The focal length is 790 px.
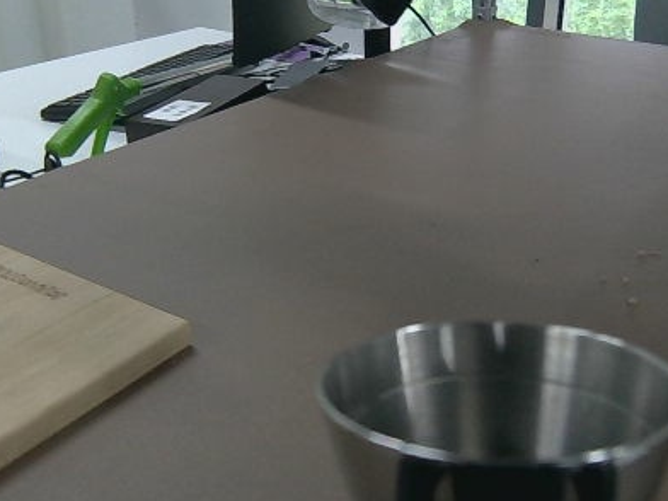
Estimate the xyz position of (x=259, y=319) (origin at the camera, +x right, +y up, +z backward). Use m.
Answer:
(-0.047, -0.044, -0.517)

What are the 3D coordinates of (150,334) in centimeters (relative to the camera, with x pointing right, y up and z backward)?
(-10.4, -4.8, -47.3)

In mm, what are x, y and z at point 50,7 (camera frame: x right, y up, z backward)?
(-869, 749, -2504)

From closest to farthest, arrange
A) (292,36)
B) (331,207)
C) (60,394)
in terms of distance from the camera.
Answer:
(60,394) < (331,207) < (292,36)

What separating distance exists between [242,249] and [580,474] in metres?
0.475

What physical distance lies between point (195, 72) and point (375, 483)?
3.653 feet

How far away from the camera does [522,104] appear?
929 millimetres

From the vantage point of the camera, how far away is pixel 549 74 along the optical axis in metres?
1.060

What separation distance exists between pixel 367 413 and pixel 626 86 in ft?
2.971

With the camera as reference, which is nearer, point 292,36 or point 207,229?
point 207,229

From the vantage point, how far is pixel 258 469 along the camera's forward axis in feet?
1.300

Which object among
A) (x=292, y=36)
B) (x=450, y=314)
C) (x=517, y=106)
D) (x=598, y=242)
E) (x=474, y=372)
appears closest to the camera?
(x=474, y=372)

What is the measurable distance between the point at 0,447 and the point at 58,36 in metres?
2.379

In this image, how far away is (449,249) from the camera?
59.8 cm

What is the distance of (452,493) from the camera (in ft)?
0.479

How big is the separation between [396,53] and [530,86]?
24.5 centimetres

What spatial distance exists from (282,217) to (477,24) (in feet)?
2.763

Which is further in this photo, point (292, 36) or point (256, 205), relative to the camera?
point (292, 36)

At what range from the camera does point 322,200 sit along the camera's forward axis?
68.3cm

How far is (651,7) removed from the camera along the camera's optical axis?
210.1 cm

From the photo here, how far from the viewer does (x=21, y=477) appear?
1.303 feet

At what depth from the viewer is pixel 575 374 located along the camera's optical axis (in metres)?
0.233

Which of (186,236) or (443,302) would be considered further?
(186,236)
